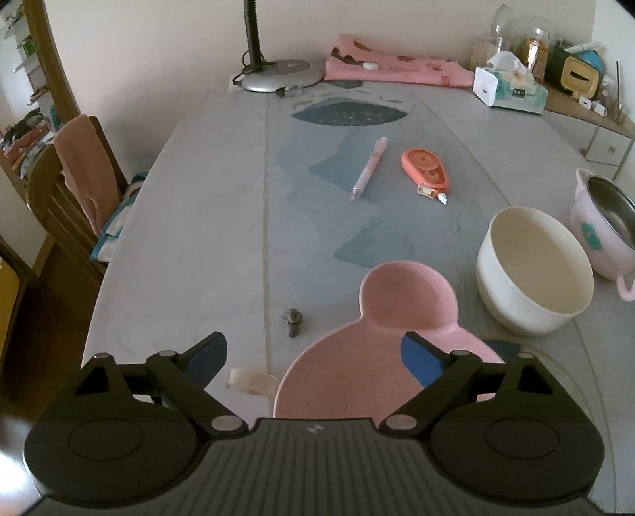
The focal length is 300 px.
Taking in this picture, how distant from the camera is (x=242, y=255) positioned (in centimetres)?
27.8

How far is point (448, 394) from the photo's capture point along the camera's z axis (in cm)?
7.0

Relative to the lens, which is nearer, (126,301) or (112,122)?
(126,301)

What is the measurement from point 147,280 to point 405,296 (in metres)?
0.241

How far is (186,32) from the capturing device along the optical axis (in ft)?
1.838

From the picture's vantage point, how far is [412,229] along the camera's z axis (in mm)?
285

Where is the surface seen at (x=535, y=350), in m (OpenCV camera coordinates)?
(0.193, 0.075, 0.198)

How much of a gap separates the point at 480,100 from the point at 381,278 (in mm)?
556

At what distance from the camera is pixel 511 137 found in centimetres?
40.5

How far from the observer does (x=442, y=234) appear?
0.280 meters

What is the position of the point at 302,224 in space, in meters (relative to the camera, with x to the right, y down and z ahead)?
(-0.012, -0.040, 0.297)

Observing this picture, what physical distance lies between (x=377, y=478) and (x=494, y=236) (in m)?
0.239

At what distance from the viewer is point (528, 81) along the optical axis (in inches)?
16.48

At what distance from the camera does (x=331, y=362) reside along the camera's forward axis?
0.186 m

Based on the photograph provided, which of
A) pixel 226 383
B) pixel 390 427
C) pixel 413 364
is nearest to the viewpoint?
pixel 390 427

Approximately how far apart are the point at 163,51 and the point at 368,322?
87.3 centimetres

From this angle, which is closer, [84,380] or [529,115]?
[84,380]

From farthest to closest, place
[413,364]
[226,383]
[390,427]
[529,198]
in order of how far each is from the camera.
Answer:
1. [529,198]
2. [226,383]
3. [413,364]
4. [390,427]

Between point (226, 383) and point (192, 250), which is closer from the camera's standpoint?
point (226, 383)

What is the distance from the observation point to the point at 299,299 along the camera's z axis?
9.71 inches

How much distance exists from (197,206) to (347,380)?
0.257 metres

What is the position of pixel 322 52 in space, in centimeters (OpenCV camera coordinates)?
(2.4, -59.0, 67.5)

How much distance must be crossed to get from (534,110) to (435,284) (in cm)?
59.4
